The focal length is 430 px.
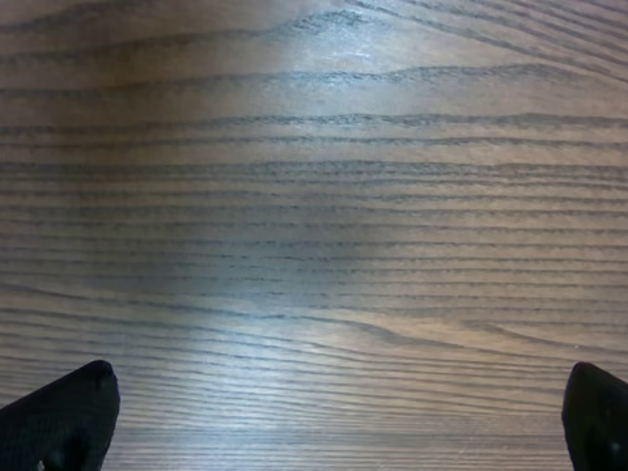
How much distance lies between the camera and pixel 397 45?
154mm

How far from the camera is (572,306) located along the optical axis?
21.1cm

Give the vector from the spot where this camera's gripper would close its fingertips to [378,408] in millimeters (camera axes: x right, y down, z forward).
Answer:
(30, 56, 123)

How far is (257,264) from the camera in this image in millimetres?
179

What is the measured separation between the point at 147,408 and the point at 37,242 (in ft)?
0.292

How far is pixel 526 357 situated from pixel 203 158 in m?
0.190

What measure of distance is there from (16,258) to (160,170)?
0.213 feet

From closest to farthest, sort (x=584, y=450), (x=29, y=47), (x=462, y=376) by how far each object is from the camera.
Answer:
(x=584, y=450) < (x=29, y=47) < (x=462, y=376)

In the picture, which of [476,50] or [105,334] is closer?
[476,50]

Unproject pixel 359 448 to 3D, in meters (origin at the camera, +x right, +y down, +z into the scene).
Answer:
(0.024, 0.115, 0.227)

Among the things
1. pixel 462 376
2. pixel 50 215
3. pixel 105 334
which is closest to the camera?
pixel 50 215

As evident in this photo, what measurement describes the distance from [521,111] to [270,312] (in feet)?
0.443

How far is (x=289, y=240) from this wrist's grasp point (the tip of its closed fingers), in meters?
0.089

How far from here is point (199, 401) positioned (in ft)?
0.658

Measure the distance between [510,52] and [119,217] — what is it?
0.534ft

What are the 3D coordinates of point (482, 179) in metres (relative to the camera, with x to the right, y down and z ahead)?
(0.072, -0.024, 0.178)

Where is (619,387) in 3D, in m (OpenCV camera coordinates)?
(0.057, 0.029, 0.076)

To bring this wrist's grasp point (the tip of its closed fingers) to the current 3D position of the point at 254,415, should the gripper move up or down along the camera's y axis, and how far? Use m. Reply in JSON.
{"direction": "down", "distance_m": 0.054}

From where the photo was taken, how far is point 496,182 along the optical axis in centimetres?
17.9

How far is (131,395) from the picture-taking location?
19.4cm

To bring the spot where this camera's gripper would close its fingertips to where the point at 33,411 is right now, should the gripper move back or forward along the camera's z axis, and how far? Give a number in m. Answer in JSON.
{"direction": "back", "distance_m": 0.021}

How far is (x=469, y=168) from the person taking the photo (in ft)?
0.575

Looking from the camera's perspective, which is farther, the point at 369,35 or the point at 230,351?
the point at 230,351

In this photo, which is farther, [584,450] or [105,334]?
[105,334]

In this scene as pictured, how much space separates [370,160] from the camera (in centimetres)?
16.9

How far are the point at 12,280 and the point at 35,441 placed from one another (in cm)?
11.7

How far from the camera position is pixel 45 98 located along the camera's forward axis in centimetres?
14.6
